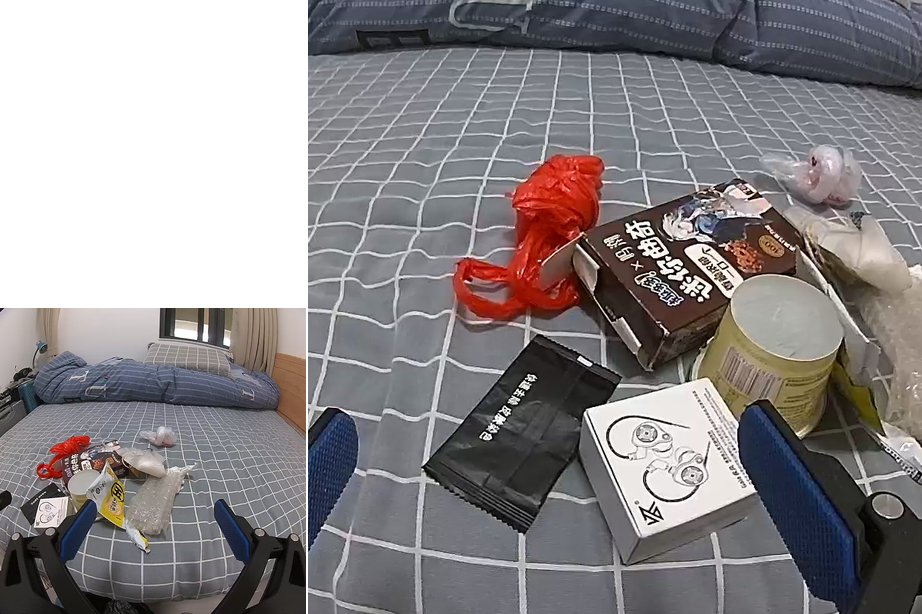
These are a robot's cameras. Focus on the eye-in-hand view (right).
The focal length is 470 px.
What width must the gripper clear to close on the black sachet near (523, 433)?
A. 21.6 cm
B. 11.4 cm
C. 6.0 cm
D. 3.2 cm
C
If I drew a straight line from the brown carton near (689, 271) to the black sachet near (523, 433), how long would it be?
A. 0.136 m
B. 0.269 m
A
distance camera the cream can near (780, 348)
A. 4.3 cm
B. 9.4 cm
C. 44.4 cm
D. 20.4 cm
D
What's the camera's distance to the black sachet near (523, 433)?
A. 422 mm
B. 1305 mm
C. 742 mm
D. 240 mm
D
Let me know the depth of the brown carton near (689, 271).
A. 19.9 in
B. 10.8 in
B
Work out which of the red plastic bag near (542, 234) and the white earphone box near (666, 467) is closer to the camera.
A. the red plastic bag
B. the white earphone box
B
